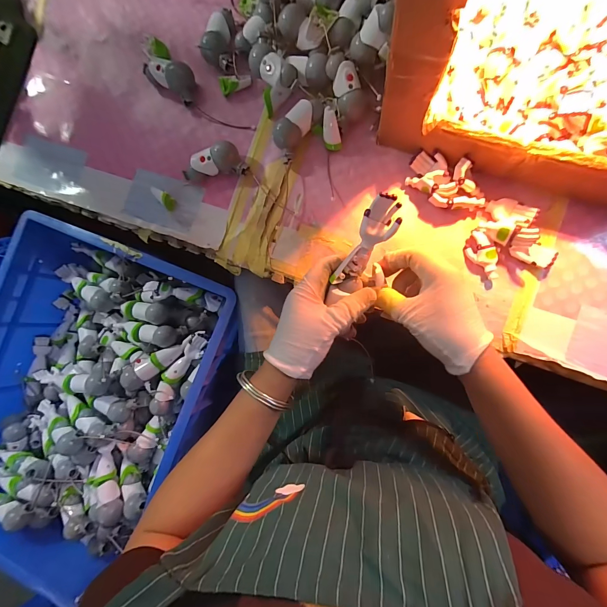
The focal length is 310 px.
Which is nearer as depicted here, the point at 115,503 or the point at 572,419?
the point at 115,503

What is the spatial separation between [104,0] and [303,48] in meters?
0.34

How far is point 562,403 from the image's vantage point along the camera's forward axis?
2.050 ft

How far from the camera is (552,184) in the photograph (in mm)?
346

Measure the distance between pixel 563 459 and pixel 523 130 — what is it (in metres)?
0.34

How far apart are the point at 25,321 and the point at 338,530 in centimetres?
65.2

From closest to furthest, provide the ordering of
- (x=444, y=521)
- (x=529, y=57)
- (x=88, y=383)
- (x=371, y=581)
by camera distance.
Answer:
(x=371, y=581) < (x=444, y=521) < (x=529, y=57) < (x=88, y=383)

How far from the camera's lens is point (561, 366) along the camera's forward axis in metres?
0.34

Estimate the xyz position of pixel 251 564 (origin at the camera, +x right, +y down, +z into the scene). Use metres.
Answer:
(-0.033, 0.167, 0.201)

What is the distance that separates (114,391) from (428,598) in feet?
1.79

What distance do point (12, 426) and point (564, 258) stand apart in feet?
2.92

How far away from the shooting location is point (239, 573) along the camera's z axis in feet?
0.65

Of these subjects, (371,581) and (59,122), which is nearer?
(371,581)

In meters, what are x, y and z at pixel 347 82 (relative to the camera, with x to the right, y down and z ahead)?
(0.052, -0.260, 0.369)

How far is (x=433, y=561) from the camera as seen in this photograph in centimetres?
18.9

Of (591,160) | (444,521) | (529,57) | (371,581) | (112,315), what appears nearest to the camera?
(371,581)

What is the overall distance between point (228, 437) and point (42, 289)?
0.52 metres

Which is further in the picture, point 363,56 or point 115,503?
point 115,503

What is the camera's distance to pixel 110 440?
0.54 m

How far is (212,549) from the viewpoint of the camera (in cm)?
22.3

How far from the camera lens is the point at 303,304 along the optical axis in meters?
0.30

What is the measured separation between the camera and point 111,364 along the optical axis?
567 millimetres

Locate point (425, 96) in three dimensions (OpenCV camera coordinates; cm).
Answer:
(11.7, -19.8, 30.0)
